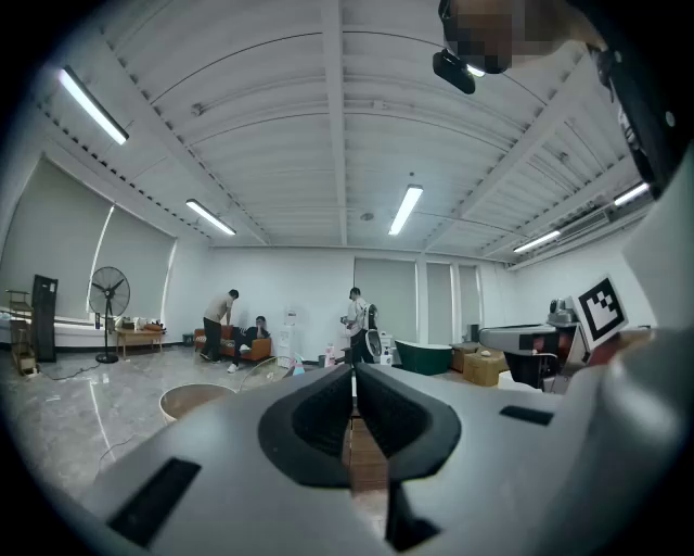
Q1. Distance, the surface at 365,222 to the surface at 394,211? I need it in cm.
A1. 57.9 centimeters

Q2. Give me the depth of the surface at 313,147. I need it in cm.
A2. 142.8 centimeters

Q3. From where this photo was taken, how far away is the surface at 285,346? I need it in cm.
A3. 291.6 centimeters

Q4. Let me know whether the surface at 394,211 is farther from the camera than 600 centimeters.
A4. no

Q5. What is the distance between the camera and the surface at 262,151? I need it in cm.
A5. 142.4 centimeters

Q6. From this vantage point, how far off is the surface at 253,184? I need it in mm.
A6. 1921 millimeters

